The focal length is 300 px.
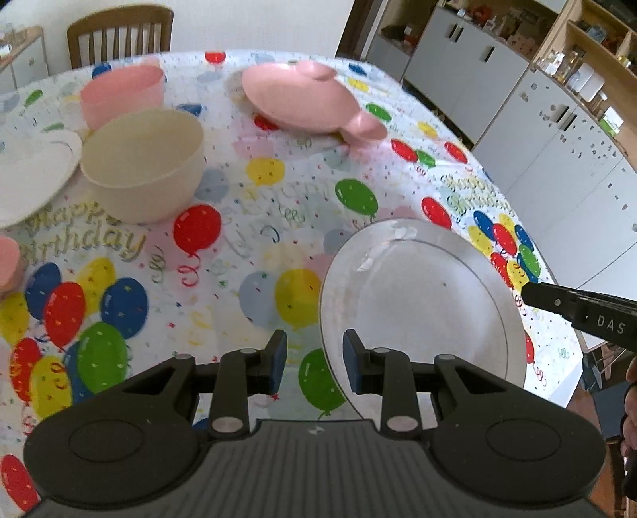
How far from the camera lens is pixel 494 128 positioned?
1.649 meters

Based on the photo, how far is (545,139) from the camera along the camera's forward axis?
1319mm

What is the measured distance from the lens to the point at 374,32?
2310 millimetres

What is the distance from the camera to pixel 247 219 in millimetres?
257

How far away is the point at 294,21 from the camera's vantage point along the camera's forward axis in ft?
3.081

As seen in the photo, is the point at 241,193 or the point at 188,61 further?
the point at 188,61

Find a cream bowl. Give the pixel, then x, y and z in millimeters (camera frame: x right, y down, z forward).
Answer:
(143, 163), at (-162, -96, 237)

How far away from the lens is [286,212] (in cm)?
27.3

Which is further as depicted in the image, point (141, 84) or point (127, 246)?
point (141, 84)

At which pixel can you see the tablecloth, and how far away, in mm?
(247, 223), 255 mm

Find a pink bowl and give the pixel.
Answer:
(122, 94)

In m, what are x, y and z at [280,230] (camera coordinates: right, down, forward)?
(-0.031, -0.031, 0.260)

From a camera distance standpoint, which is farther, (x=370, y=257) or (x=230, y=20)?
(x=230, y=20)

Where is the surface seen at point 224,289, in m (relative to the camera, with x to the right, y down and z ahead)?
(-0.069, 0.018, 0.219)

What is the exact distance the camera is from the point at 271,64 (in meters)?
0.391

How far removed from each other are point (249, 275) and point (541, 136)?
201.5 centimetres

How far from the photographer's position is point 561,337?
11.43 inches

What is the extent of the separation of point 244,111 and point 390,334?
32.2 cm

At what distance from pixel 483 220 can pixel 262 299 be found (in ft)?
1.045

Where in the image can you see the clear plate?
(422, 303)

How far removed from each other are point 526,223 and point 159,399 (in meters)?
2.154
